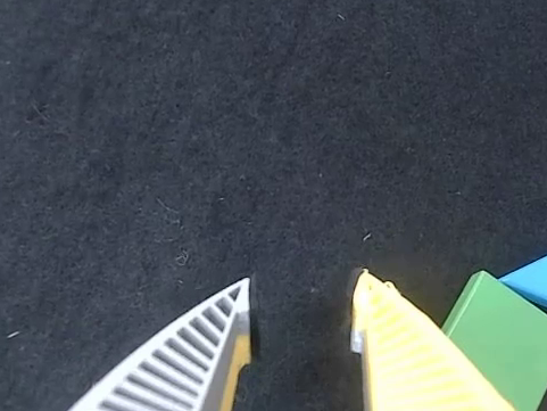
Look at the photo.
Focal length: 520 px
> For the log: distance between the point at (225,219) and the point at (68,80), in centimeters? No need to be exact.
Approximately 8 centimeters.
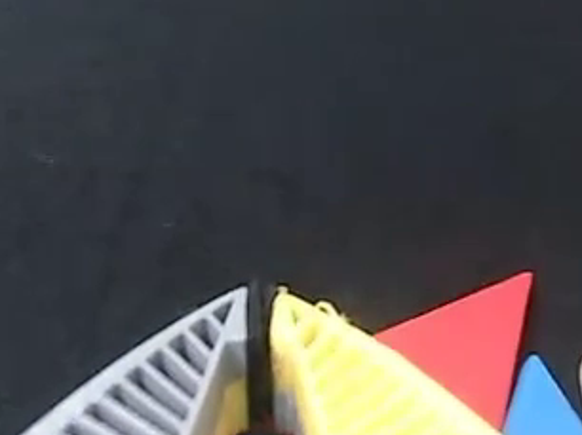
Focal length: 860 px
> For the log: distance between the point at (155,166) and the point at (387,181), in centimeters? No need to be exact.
Approximately 8 centimeters.
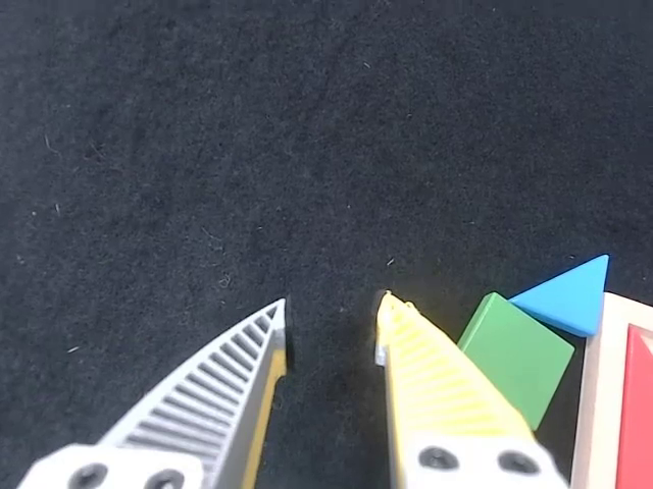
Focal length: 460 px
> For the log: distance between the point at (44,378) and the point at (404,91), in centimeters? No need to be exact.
Approximately 18 centimeters.
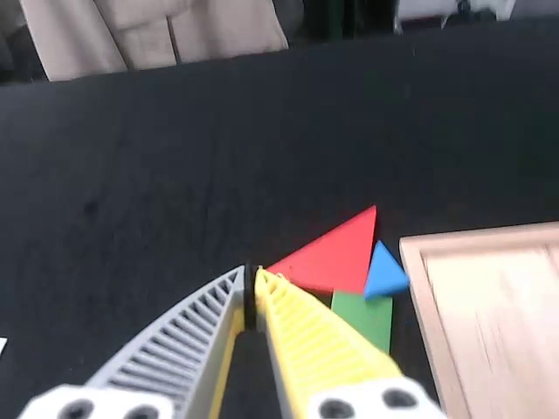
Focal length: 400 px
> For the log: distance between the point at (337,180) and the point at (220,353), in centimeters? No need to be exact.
Approximately 22 centimeters.
